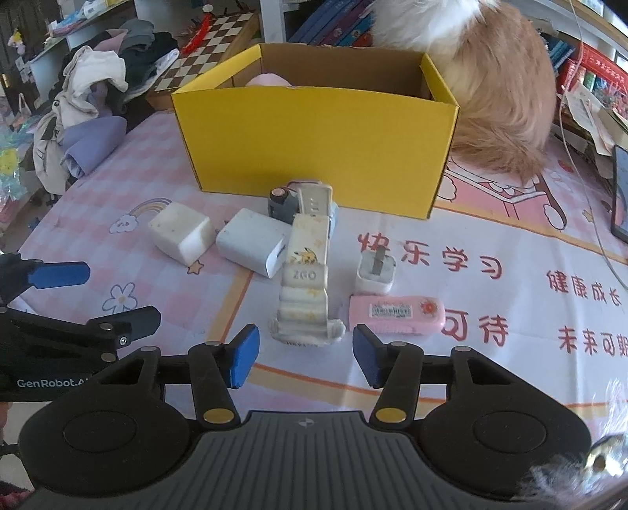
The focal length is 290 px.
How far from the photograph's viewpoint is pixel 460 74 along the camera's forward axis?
10.95 inches

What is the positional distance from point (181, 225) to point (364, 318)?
162mm

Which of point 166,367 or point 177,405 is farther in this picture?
point 177,405

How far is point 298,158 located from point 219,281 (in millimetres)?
121

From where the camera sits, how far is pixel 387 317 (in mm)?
183

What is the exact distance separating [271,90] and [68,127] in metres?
0.449

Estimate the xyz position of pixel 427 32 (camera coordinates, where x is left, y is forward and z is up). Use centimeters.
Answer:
(-15.8, 26.2, 29.0)

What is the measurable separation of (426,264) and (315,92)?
0.523 feet

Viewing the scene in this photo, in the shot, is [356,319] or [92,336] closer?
[92,336]

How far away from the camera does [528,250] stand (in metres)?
0.229

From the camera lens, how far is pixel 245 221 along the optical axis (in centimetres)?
22.9

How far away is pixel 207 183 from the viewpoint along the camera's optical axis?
0.939 feet

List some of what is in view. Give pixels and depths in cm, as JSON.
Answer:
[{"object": "yellow cardboard box", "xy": [314, 137], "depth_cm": 21.6}, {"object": "grey toy car", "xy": [281, 204], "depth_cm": 22.5}, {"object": "cream charger", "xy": [181, 234], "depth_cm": 22.4}, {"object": "small white plug", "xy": [375, 273], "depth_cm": 19.1}, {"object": "pink case", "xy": [397, 314], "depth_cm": 18.3}, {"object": "white charger", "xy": [251, 247], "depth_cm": 21.4}]

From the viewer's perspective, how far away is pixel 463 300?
0.204 m

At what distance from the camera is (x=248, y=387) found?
0.175m

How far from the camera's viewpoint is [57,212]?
1.027 ft

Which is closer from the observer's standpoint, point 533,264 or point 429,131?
point 429,131

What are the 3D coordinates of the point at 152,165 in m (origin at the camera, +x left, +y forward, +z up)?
(0.205, 0.347, 0.131)
